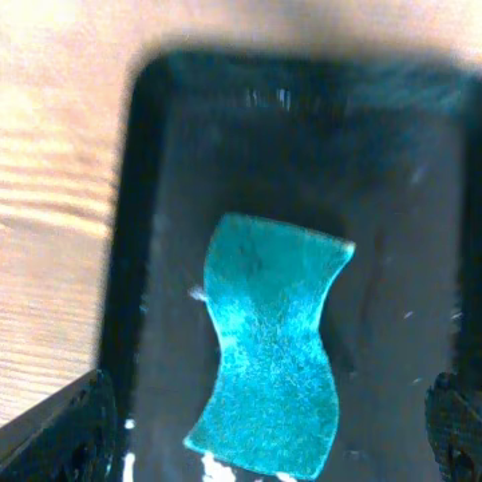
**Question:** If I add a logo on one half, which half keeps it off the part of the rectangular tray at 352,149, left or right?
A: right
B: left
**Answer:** B

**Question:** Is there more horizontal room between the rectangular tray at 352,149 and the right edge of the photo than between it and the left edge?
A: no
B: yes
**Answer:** A

